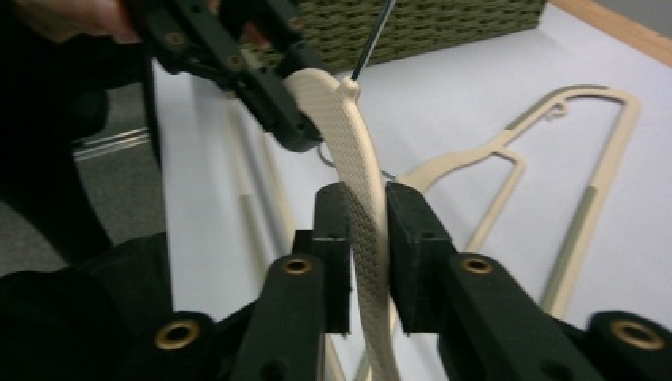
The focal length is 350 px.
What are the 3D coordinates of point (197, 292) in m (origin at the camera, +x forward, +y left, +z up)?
(0.216, 0.086, -0.064)

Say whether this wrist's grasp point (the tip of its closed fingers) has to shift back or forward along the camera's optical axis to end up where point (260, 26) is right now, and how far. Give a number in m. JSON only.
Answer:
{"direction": "forward", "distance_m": 0.059}

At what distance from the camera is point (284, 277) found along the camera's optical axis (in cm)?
6.9

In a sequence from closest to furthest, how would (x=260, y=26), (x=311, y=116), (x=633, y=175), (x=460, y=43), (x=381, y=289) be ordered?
(x=381, y=289) < (x=311, y=116) < (x=260, y=26) < (x=633, y=175) < (x=460, y=43)

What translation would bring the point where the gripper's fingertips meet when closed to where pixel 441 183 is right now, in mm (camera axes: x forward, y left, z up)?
(151, -73, 15)

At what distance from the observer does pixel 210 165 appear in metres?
0.286

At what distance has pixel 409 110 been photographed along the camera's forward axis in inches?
12.60

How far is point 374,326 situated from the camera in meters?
0.103

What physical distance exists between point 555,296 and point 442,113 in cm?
17.7

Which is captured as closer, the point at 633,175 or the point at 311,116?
the point at 311,116

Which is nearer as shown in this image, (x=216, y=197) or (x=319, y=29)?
(x=216, y=197)

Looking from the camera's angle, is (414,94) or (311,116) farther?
(414,94)

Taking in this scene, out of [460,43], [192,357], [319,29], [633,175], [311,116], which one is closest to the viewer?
[192,357]

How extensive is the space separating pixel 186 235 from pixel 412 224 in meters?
0.205

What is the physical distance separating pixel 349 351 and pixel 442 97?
0.245 m

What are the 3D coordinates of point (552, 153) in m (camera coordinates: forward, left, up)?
(0.278, -0.177, 0.031)

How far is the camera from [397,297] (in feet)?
0.295

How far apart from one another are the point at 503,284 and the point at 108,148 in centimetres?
153.3

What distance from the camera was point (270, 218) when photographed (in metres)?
0.250

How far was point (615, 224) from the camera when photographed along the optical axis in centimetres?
23.4

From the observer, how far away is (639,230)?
23.1cm

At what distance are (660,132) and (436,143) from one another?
18.8 cm

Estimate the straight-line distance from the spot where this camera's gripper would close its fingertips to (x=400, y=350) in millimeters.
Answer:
115

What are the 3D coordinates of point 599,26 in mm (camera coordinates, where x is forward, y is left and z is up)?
(429, -334, 208)

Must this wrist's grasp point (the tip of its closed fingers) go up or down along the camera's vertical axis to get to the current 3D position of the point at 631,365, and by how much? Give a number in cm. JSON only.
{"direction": "down", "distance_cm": 1.8}

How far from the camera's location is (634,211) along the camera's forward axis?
9.46 inches

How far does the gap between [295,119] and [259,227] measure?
12.2cm
